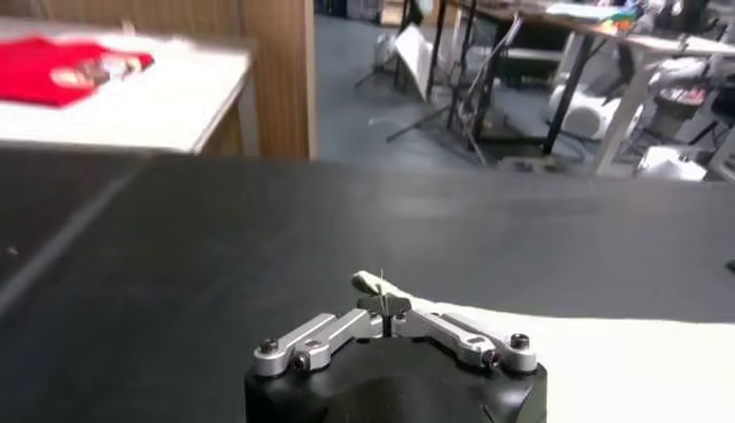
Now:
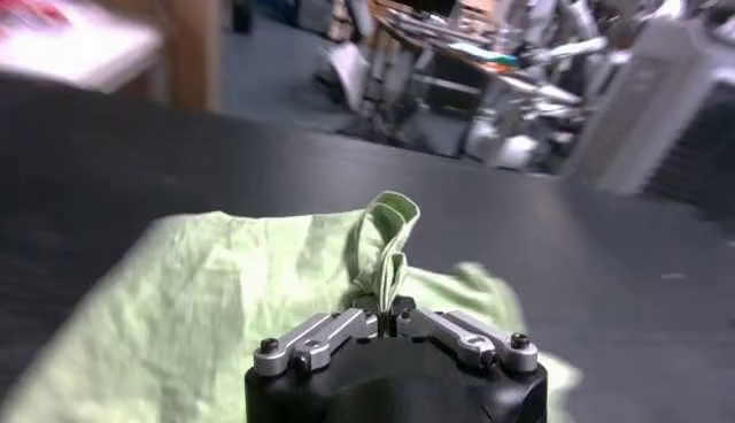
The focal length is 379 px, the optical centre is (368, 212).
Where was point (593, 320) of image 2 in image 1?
out of view
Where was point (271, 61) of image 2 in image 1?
[329, 58]
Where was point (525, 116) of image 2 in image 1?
[650, 80]
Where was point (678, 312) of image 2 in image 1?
out of view
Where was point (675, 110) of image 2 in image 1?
out of view
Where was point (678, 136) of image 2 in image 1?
out of view
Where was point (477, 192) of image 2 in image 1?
out of view
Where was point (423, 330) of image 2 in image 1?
on the gripper
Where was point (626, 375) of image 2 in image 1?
out of view
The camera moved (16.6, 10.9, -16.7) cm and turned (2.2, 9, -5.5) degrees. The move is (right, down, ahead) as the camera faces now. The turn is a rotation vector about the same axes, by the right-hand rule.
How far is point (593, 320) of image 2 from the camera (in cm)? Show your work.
Match in image 1: out of view, so can't triangulate
Estimated depth ≈ 40.0 cm
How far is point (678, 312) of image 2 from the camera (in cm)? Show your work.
Match in image 1: out of view, so can't triangulate
Estimated depth ≈ 45.4 cm
